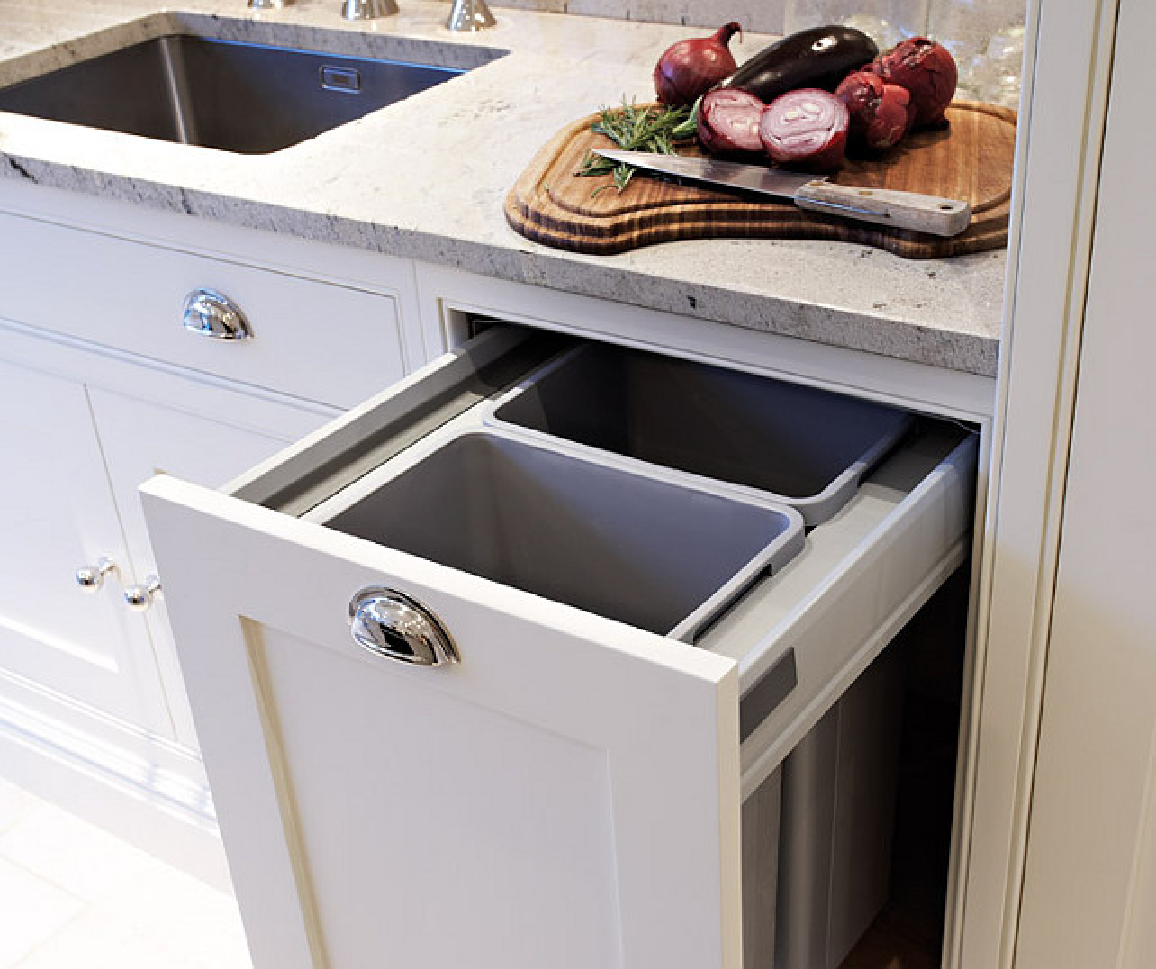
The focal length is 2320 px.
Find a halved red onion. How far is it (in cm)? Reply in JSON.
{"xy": [805, 130], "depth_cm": 198.6}
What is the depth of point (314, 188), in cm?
215.0
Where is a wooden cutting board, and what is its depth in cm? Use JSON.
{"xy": [748, 217], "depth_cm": 197.4}
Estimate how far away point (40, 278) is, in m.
2.397
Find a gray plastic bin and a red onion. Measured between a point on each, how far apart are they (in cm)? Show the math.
Gray plastic bin: at (580, 532), depth ≈ 194.4 cm
Red onion: at (694, 65), depth ≈ 213.2 cm
Offset in the image plane ≈ 43.8 cm
Depth offset = 213.2 - 194.4 = 18.8 cm
Straight-line distance = sqrt(offset in the image plane^2 + depth offset^2) = sqrt(43.8^2 + 18.8^2) = 47.7 cm
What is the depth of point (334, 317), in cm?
216.6
